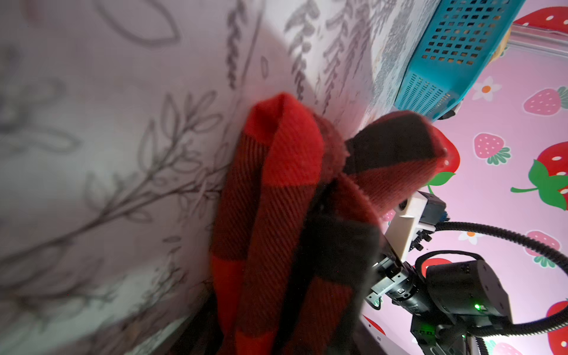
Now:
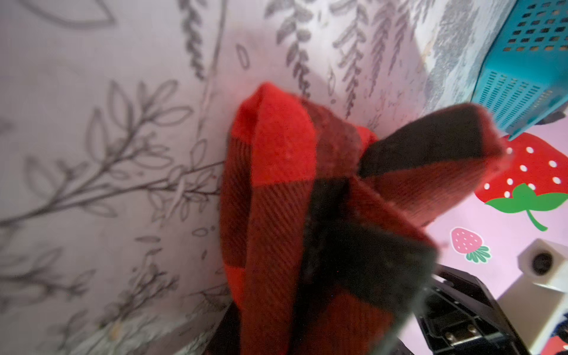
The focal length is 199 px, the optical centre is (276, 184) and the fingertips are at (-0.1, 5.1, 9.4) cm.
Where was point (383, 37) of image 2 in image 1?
[354, 47]
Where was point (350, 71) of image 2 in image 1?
[330, 76]
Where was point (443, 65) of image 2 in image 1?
[385, 68]
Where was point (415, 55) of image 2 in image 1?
[370, 61]
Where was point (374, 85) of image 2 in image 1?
[343, 86]
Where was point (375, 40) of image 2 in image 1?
[349, 50]
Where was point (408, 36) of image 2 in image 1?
[369, 45]
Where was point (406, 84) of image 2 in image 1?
[362, 84]
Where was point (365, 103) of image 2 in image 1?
[336, 102]
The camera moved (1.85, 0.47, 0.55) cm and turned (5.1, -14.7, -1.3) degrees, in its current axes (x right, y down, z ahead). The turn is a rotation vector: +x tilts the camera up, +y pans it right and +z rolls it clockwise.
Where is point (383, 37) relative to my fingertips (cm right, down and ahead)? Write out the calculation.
Same point in image 1: (354, 47)
Lens distortion: small
With the camera's turn undone = (354, 47) rotated by (-5.1, 14.7, 1.3) degrees = (417, 57)
Parallax in x = 417 - 383 = 34 px
Pixels from centre = 417 - 276 = 141 px
Depth = (focal length * move right - pixels from centre * move ahead) / parallax = (199 * 1.85 - 141 * 0.55) / 34 = (368.15 - 77.55) / 34 = 290.6 / 34 = 8.5 cm
Right of the camera ~ 4.6 cm
Down from the camera ~ -5.9 cm
Offset = (right, down, depth) - fingertips = (4.6, -5.9, 8.5) - (-0.1, 5.1, 9.4) = (4.7, -11.0, -0.9) cm
Between the fingers? no
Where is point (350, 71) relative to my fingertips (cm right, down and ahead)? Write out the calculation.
Same point in image 1: (330, 76)
Lens distortion: small
With the camera's turn undone = (330, 76) rotated by (-5.1, 14.7, 1.3) degrees = (389, 89)
Parallax in x = 389 - 350 = 39 px
Pixels from centre = 389 - 276 = 113 px
Depth = (focal length * move right - pixels from centre * move ahead) / parallax = (199 * 1.85 - 113 * 0.55) / 39 = (368.15 - 62.15) / 39 = 306 / 39 = 7.8 cm
Right of the camera ~ 2.9 cm
Down from the camera ~ -4.2 cm
Offset = (right, down, depth) - fingertips = (2.9, -4.2, 7.8) - (-0.1, 5.1, 9.4) = (3.0, -9.3, -1.6) cm
Between the fingers? no
